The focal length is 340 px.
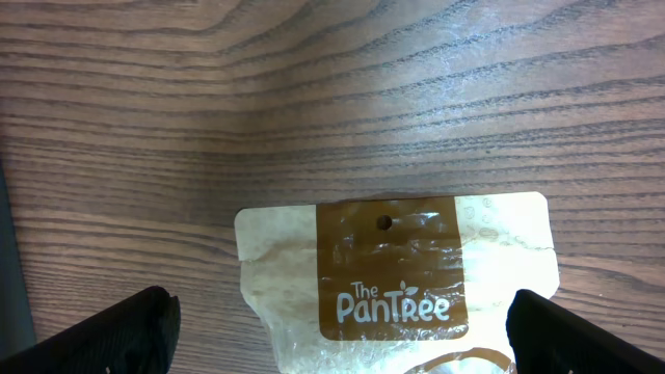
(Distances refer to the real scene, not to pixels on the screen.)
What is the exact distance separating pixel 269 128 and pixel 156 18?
0.07 metres

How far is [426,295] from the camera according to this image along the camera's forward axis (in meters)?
0.16

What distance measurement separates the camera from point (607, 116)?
0.495 feet

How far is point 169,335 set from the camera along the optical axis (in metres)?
0.10

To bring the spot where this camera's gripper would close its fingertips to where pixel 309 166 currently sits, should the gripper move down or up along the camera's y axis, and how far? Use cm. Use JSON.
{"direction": "up", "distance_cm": 4.4}

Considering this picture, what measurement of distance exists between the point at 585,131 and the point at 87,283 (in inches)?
11.04

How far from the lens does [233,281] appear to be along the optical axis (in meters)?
0.19

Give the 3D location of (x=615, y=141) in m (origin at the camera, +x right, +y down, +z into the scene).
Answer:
(0.130, -0.021, 0.154)

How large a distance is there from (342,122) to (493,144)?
0.07 metres

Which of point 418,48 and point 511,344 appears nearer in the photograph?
point 511,344

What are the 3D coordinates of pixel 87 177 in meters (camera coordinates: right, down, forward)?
(-0.133, -0.006, 0.181)

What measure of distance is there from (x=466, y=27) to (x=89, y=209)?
0.21m

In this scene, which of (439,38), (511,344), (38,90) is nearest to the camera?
(511,344)

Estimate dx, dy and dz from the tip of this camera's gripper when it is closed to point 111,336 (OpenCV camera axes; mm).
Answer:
(-46, -2, -24)

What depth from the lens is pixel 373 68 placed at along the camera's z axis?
0.504ft

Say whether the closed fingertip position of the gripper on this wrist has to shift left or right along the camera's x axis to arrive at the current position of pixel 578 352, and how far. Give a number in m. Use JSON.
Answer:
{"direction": "right", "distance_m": 0.051}

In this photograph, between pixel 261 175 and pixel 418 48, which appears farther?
pixel 261 175

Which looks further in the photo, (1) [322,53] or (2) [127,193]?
(2) [127,193]

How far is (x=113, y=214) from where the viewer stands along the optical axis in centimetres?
18.6

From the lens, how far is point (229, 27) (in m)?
0.15

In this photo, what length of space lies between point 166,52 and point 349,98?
90 millimetres

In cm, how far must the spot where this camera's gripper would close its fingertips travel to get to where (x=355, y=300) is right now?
7.0

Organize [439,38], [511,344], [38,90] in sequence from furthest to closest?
[38,90], [439,38], [511,344]

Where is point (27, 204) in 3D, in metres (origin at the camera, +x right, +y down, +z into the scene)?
(-0.173, 0.009, 0.189)

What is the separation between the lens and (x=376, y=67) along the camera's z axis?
15.3cm

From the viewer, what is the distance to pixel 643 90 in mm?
147

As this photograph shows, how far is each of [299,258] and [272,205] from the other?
31 mm
